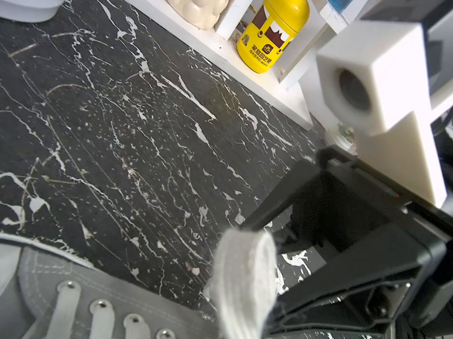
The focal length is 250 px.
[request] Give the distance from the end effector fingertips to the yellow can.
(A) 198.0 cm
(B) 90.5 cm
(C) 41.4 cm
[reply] C
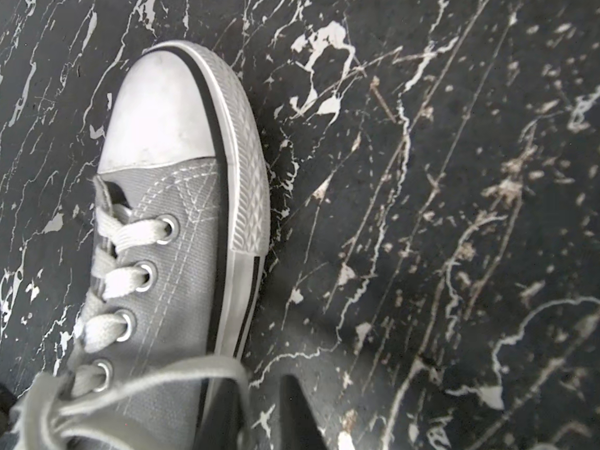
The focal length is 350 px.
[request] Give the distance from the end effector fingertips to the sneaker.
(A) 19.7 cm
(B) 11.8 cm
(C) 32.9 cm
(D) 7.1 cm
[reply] D
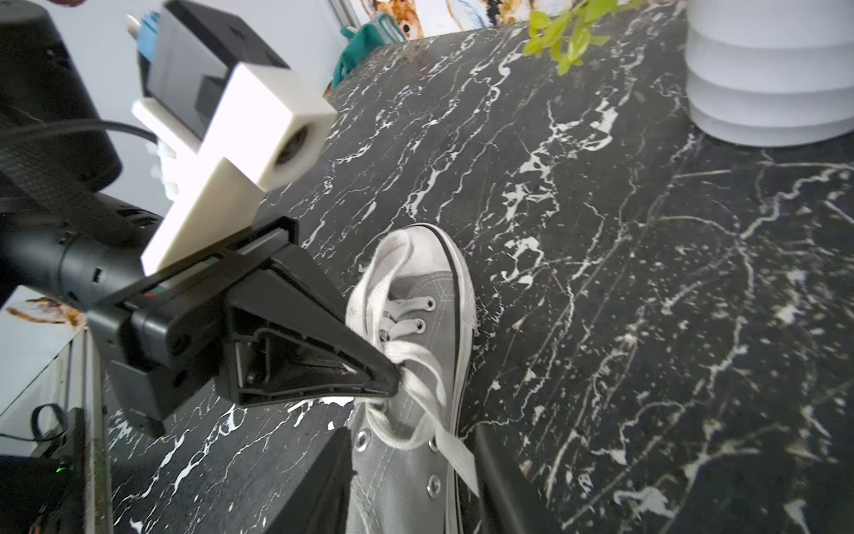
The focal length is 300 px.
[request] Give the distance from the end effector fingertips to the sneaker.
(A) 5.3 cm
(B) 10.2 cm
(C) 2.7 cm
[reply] B
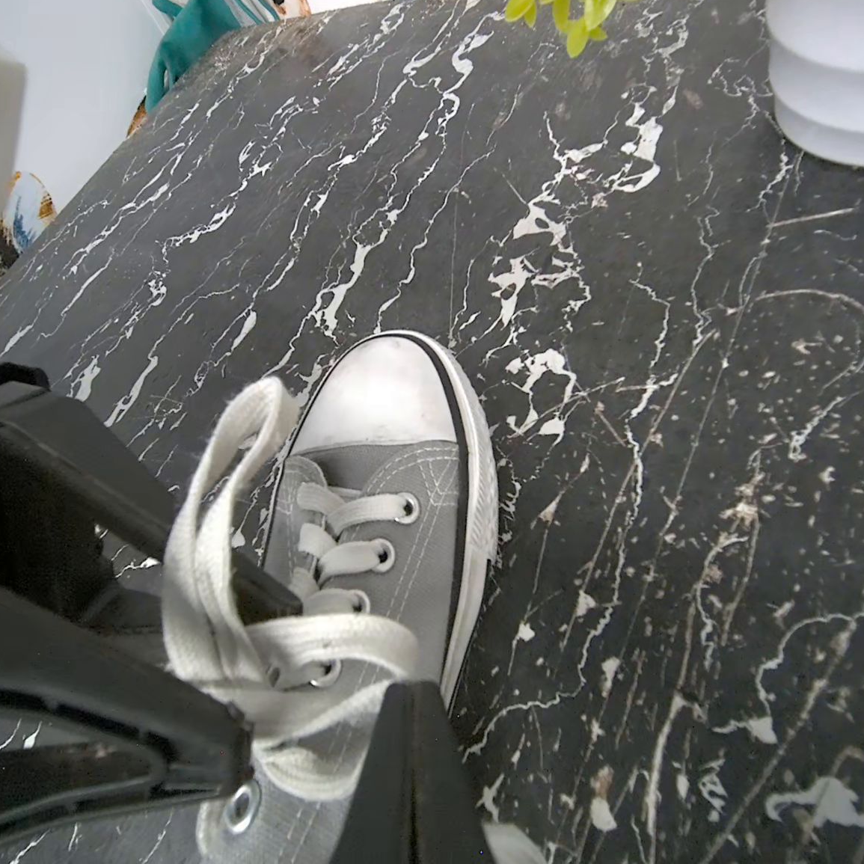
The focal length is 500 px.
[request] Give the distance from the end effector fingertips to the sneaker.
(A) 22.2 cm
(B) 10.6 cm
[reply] B
